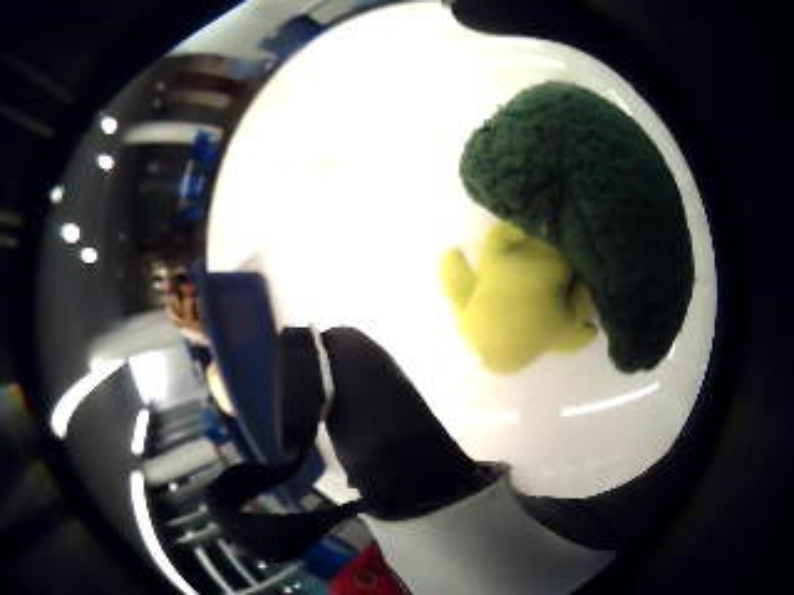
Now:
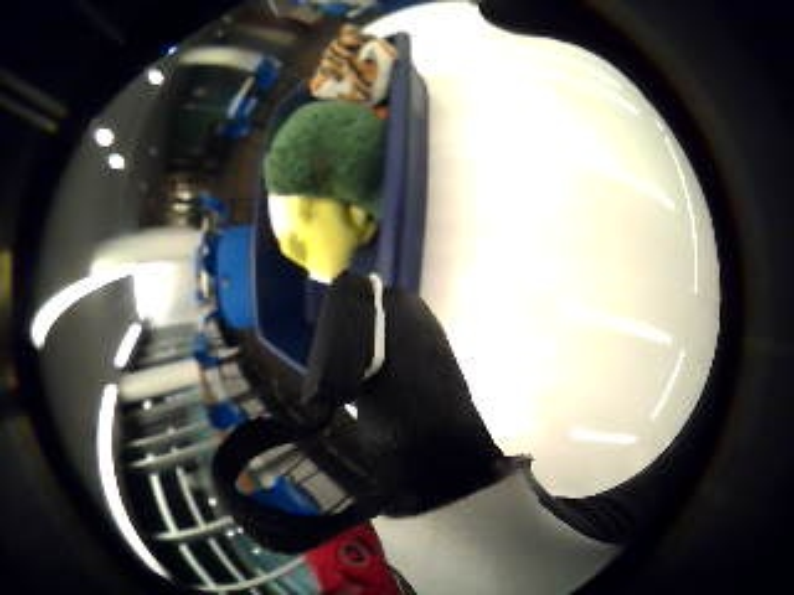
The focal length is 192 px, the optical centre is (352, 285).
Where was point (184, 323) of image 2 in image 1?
[188, 402]
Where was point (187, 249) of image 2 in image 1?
[174, 331]
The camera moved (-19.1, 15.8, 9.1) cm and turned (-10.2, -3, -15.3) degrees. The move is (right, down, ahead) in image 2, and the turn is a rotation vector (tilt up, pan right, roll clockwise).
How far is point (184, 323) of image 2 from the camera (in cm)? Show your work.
In image 1: (188, 402)
Lens distortion: too large to triangulate
Depth: about 408.1 cm
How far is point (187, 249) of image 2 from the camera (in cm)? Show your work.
In image 1: (174, 331)
Lens distortion: too large to triangulate
Depth: about 276.2 cm
